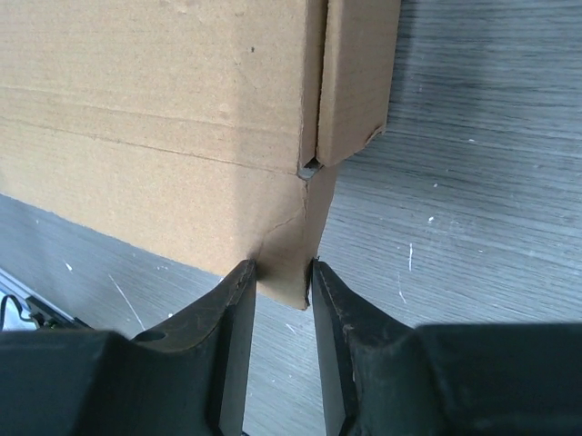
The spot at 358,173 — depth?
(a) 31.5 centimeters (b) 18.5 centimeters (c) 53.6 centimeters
(b) 18.5 centimeters
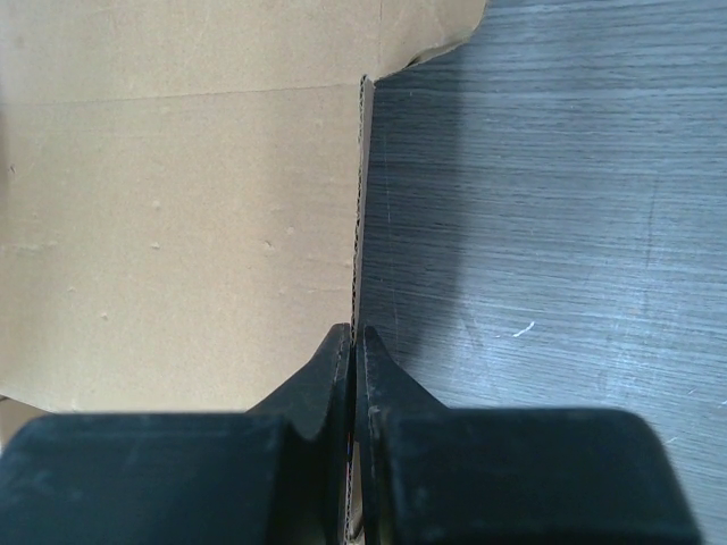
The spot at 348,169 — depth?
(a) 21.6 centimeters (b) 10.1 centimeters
(a) 21.6 centimeters
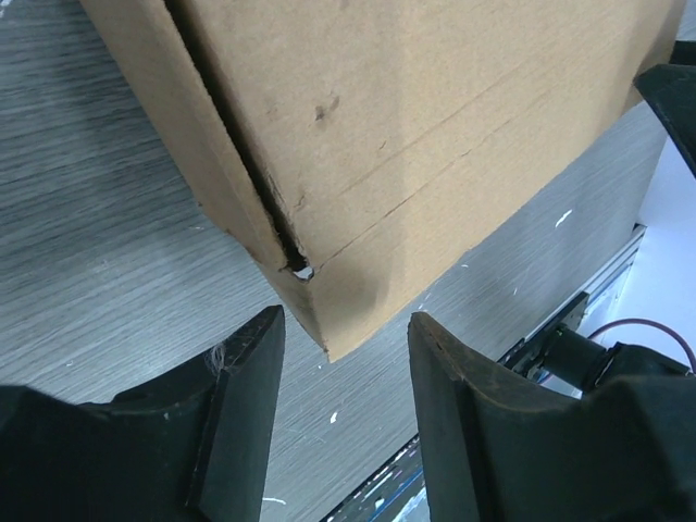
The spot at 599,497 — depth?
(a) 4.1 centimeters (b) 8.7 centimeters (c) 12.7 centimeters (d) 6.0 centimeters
(a) 4.1 centimeters
